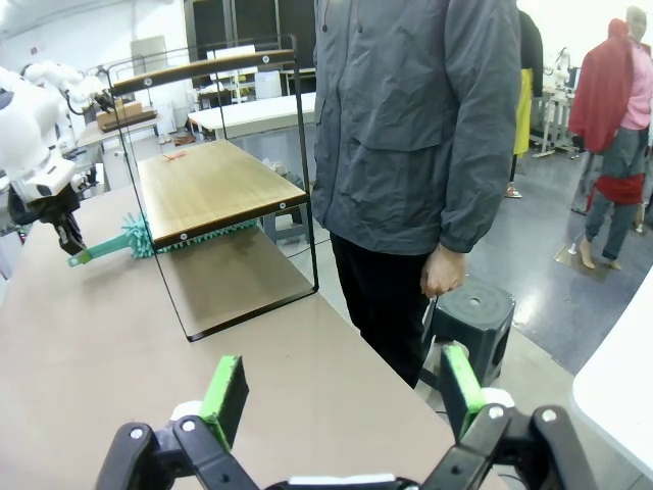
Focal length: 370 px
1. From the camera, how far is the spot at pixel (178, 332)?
It's roughly 49.5 centimeters from the lens.
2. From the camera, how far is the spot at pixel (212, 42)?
It's roughly 604.6 centimeters from the lens.
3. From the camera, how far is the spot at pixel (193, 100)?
It's roughly 565.7 centimeters from the lens.
